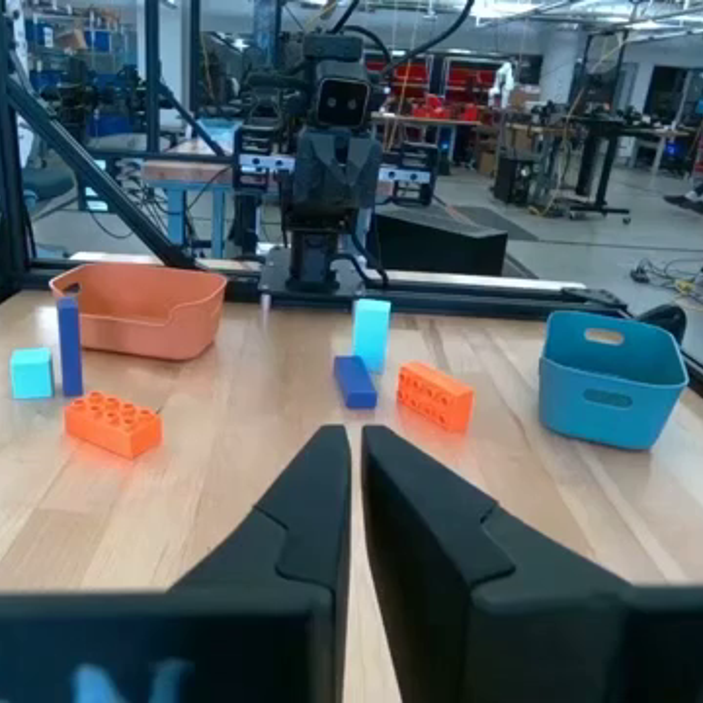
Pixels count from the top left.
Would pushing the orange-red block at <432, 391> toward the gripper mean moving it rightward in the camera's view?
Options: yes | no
no
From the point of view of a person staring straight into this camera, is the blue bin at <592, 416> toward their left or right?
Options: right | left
left
